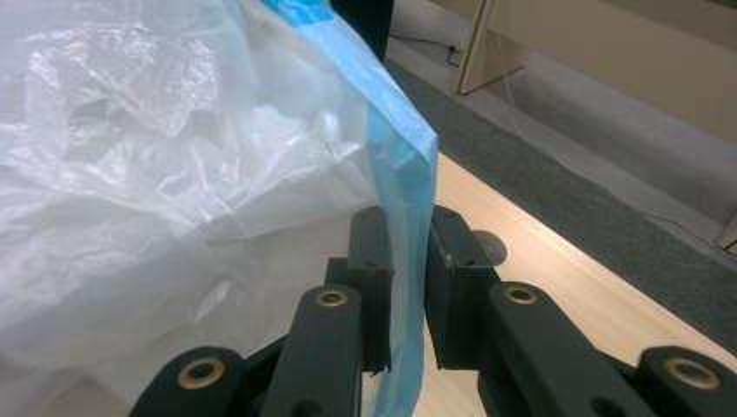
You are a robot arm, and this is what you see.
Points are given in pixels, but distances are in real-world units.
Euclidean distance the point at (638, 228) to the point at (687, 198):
0.34m
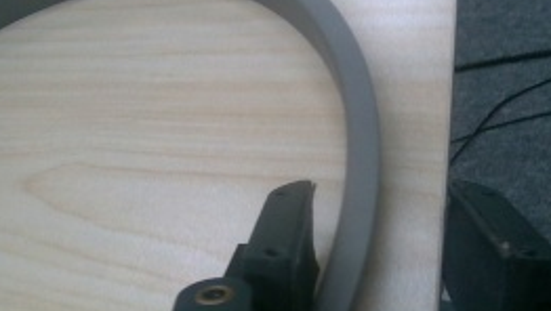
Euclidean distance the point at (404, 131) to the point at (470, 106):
0.82m
